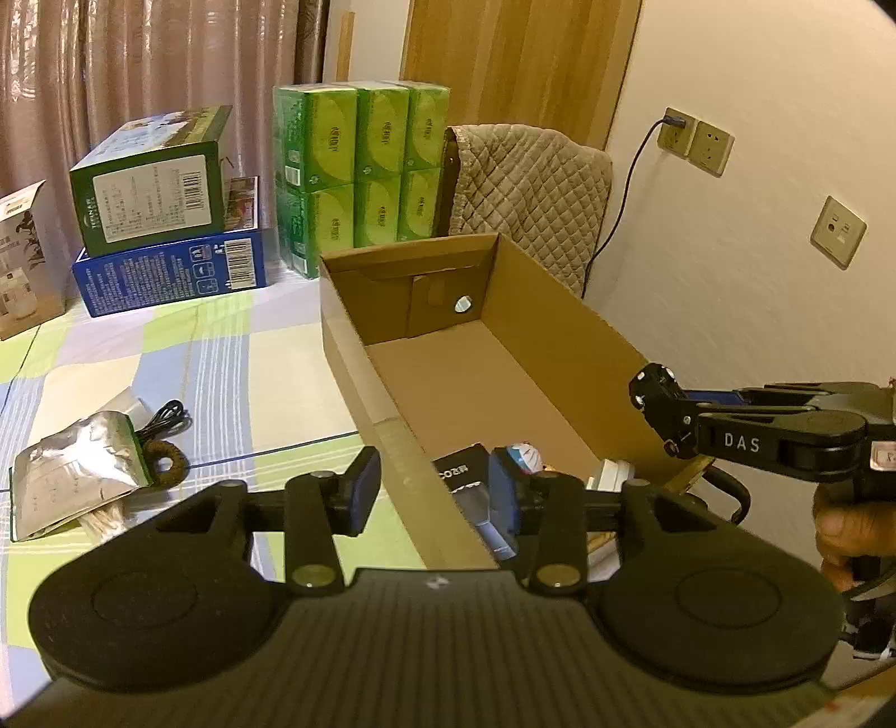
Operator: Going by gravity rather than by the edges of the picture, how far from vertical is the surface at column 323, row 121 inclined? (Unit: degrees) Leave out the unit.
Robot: 3
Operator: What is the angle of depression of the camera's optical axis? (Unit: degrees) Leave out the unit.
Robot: 43
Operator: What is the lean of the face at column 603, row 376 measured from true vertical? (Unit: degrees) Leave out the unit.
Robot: 2
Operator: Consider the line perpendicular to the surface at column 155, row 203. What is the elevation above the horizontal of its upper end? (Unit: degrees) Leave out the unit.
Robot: 0
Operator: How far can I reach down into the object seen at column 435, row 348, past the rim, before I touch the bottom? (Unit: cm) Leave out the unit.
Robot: 12.8
